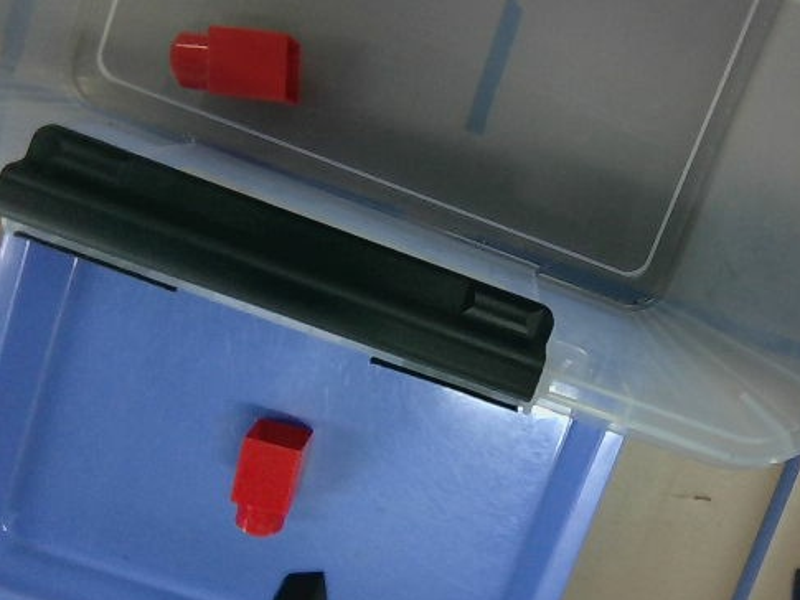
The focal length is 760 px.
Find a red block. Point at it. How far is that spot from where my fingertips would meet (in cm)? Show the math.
Where the fingertips would meet: at (562, 580), depth ≈ 16.0 cm
Red block: at (233, 63), depth ≈ 36.1 cm
Forward = object depth − fingertip depth = 36.1 − 16.0 = 20.1 cm
Right of the fingertips ≈ -14.1 cm
Down from the fingertips ≈ -17.2 cm
Total distance = √(forward² + right² + down²) = √(20.1² + (-14.1)² + (-17.2)²) = 30.0 cm
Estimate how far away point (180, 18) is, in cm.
39.0
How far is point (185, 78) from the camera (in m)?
0.369
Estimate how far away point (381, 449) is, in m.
0.436
